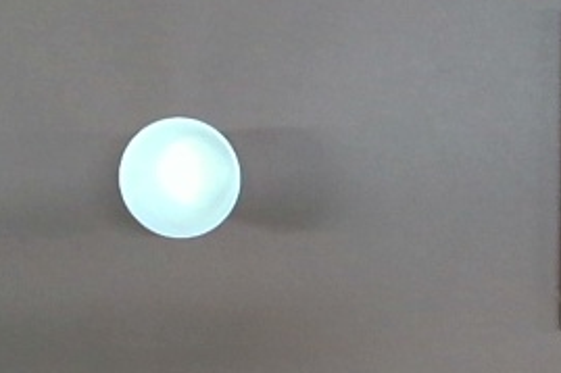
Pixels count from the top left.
(1) For a 20 cm opening, is the small white cup narrow enough?
Solution: Yes.
